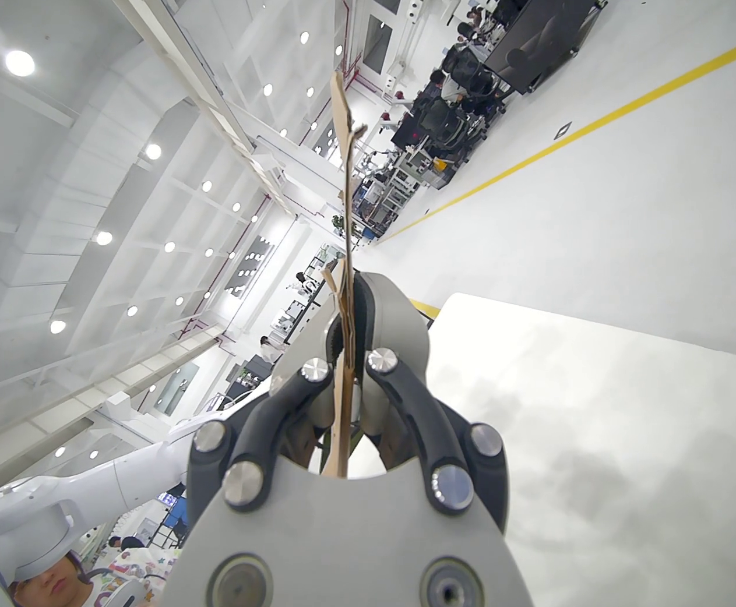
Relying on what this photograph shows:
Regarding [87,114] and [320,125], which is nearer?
[87,114]

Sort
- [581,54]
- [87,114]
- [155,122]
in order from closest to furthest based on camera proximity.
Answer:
[581,54] < [87,114] < [155,122]

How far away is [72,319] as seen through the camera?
3.733m

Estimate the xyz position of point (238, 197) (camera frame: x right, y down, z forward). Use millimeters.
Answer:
(-2901, -2399, 5959)

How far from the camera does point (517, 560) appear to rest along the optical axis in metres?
0.250

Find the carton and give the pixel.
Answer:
[347,201]

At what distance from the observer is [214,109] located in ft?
11.964

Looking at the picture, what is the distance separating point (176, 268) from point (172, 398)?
2830mm

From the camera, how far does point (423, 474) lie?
0.063 metres

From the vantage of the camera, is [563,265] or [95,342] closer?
[563,265]

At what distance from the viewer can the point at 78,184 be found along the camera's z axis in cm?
306.7

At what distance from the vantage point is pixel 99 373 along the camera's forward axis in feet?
14.527

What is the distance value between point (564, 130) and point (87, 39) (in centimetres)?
436.9

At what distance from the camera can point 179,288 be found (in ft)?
18.364

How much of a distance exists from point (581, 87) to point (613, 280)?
1460mm

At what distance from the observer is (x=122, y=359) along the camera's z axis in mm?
4771

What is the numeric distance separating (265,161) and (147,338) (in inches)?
163.55

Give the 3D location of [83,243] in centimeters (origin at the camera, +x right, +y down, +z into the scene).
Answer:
(-398.3, -83.0, 351.7)
